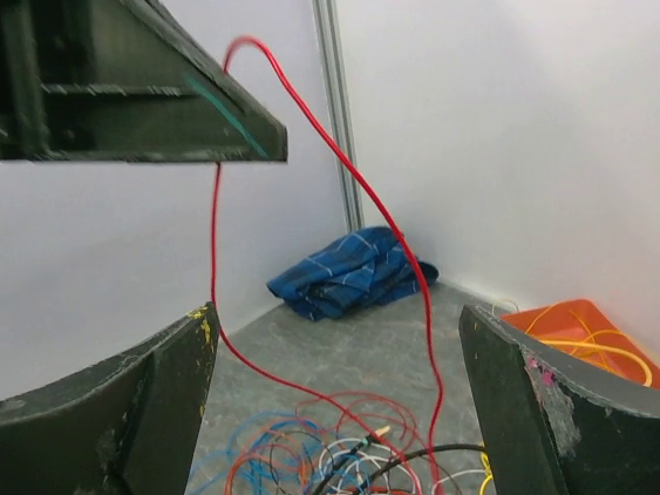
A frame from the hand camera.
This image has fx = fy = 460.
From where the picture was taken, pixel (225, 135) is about 16.7 cm away.
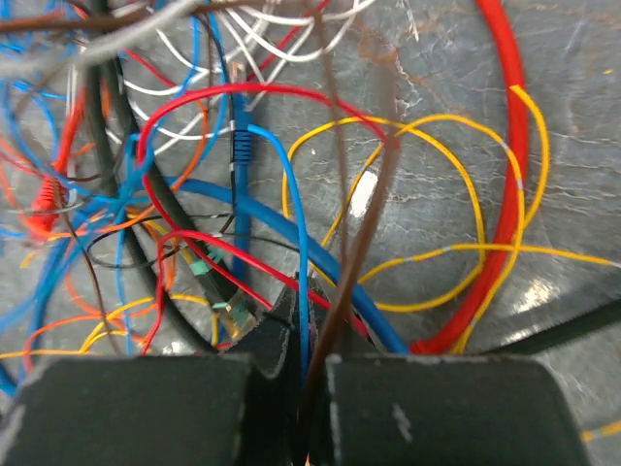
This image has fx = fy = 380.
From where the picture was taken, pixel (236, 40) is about 17.0 cm away.
